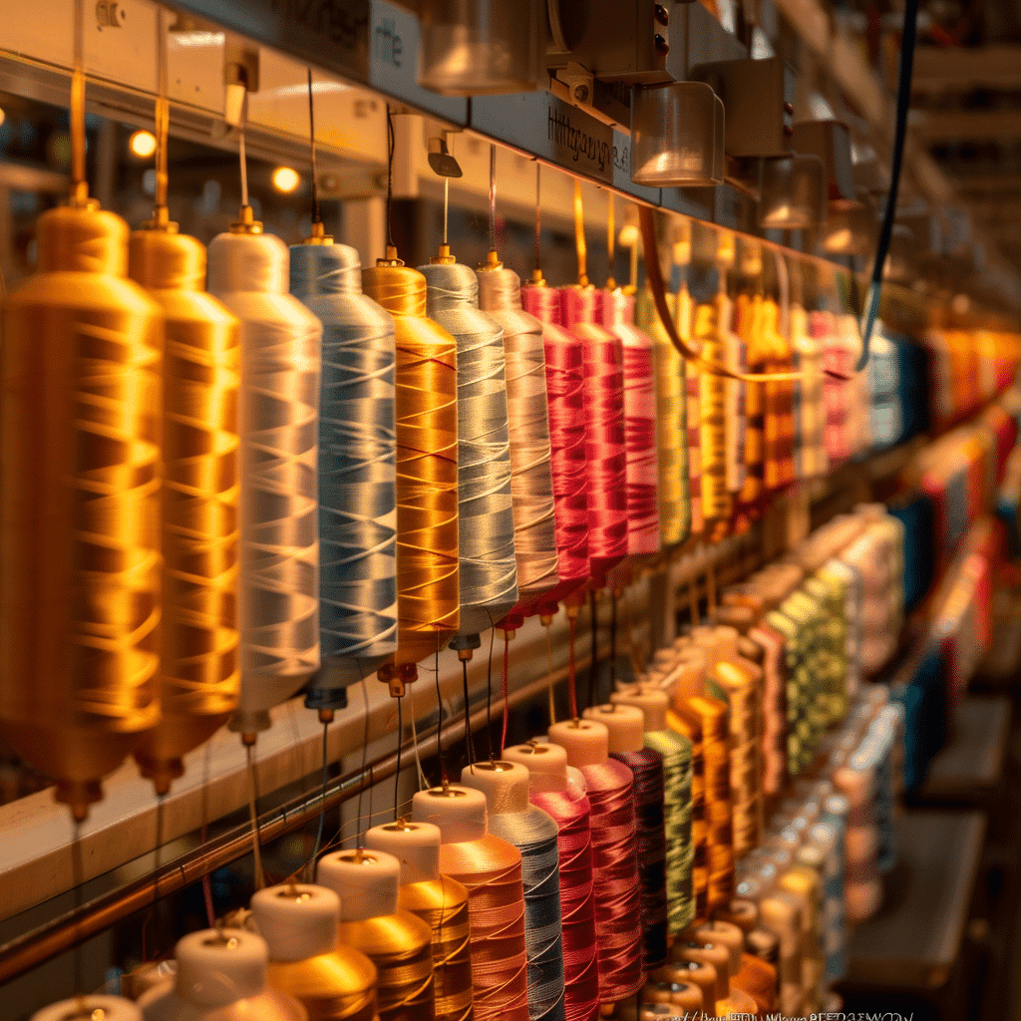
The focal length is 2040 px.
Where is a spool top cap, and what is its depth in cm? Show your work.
Location: (220, 966)
Edges: (176, 974), (268, 958)
Apparent size = √((268 − 176)² + (974 − 958)²) = 93 px
Actual size ≈ 3.6 cm
Distance = focal length × actual size / apparent size = 2040 × 3.6 / 93 = 79.0 cm
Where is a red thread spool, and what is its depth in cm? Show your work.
Location: (563, 442)
Edges: (554, 289), (554, 610)
Apparent size = 610 − 289 = 321 px
Actual size ≈ 16.2 cm
Distance = focal length × actual size / apparent size = 2040 × 16.2 / 321 = 103.0 cm
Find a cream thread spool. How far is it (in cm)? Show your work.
Location: (273, 468)
Edges: (249, 210), (265, 725)
Apparent size = √((265 − 249)² + (725 − 210)²) = 515 px
Actual size ≈ 19.8 cm
Distance = focal length × actual size / apparent size = 2040 × 19.8 / 515 = 78.4 cm
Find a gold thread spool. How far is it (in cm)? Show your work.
Location: (193, 500)
Edges: (165, 209), (169, 790)
Apparent size = √((169 − 165)² + (790 − 209)²) = 581 px
Actual size ≈ 21.4 cm
Distance = focal length × actual size / apparent size = 2040 × 21.4 / 581 = 75.1 cm
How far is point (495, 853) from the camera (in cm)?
96.0
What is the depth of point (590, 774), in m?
1.105
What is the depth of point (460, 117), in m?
0.901
